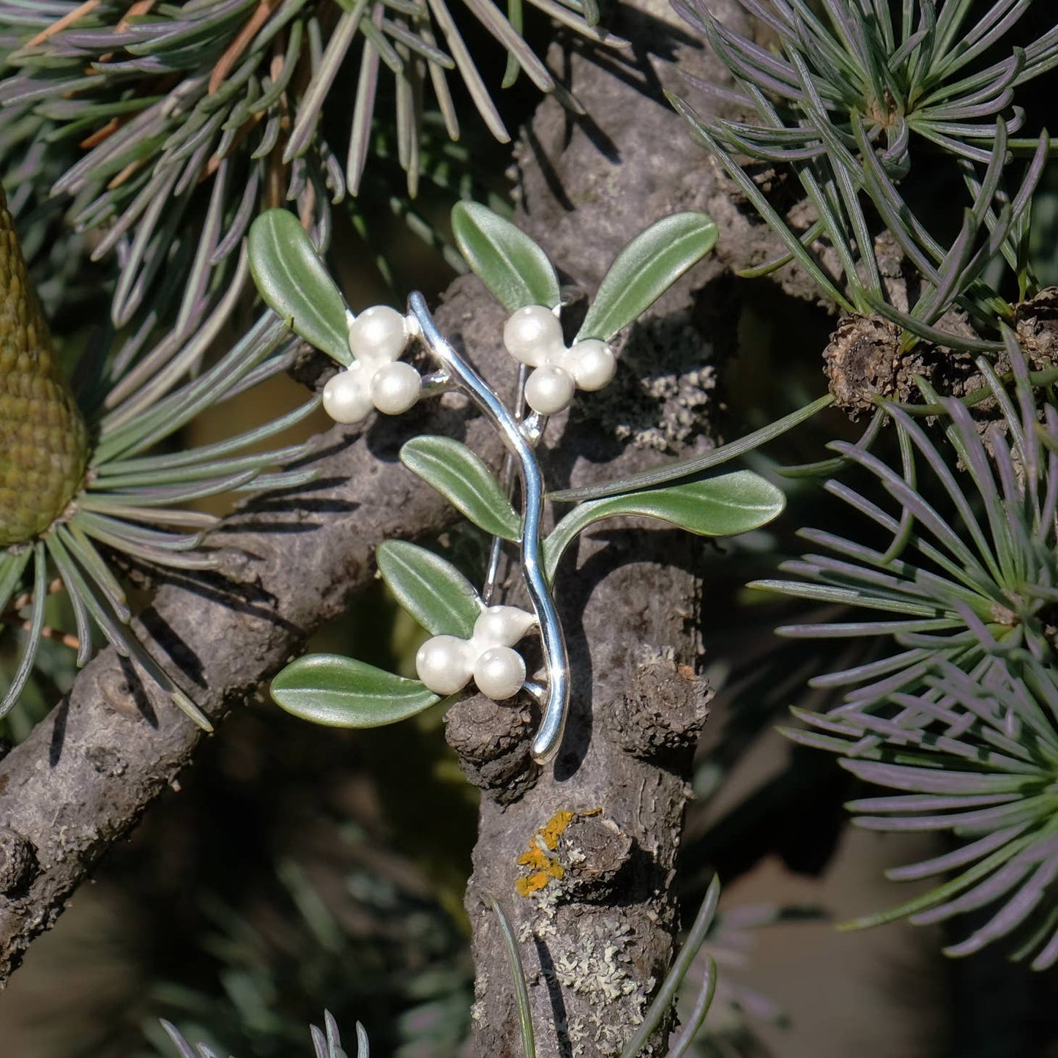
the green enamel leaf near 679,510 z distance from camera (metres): 0.171
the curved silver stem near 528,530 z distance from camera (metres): 0.173
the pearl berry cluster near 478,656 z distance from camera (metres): 0.173
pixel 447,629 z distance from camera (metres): 0.178
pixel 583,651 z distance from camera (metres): 0.175
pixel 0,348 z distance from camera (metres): 0.176
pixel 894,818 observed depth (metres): 0.138
